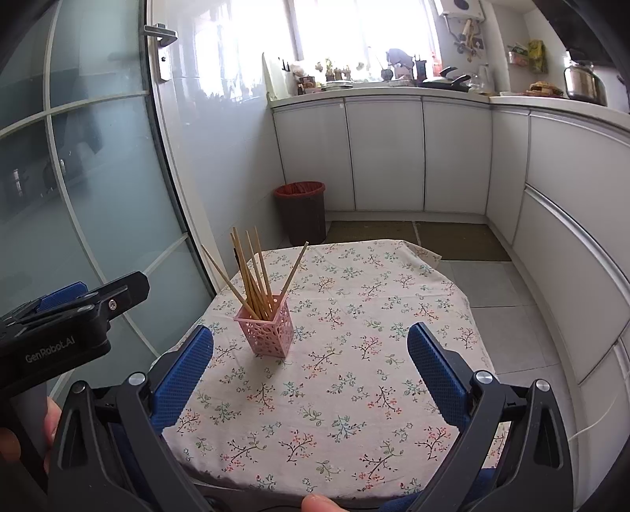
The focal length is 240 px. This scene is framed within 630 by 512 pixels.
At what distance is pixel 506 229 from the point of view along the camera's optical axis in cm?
90.9

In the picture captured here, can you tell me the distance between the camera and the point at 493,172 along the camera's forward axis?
976mm

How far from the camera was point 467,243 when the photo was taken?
108.3 cm

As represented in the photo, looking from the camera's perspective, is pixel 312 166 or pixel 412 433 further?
pixel 312 166

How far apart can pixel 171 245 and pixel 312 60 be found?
178.3 cm

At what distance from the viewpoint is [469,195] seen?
3.708 ft

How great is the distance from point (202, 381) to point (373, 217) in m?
1.26

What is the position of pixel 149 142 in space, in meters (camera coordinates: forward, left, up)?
(0.395, 0.350, 0.258)

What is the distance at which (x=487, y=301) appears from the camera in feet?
2.49

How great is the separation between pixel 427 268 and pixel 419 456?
1.492 feet

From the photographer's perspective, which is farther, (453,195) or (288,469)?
(453,195)

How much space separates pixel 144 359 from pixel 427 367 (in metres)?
0.51

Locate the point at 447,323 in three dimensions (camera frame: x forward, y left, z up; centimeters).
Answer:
(42.8, -28.1, -12.8)

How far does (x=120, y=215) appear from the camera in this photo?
0.35m

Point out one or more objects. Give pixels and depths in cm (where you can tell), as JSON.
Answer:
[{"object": "pink perforated holder", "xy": [267, 329], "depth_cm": 39.8}, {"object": "red liner", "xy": [301, 188]}, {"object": "floral tablecloth", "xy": [354, 373], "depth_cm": 38.4}]

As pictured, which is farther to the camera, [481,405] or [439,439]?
[439,439]

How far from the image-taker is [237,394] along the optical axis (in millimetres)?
373

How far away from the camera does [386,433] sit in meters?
0.28
